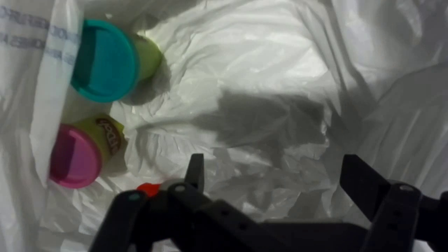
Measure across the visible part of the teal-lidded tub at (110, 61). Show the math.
Physical size ≈ 4.4 cm
Opposite edges: (109, 102), (124, 31)
Size in pixels = √((124 - 109)² + (102 - 31)²) = 73 px
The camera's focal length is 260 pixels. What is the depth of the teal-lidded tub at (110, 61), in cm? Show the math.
Depth = focal length · physical size / size in pixels = 260 · 4.4 / 73 = 15.7 cm
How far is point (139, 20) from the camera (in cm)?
17.8
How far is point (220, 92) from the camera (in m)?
0.199
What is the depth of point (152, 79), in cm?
20.2
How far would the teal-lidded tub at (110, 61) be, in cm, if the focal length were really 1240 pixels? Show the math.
Depth = focal length · physical size / size in pixels = 1240 · 4.4 / 73 = 74.7 cm
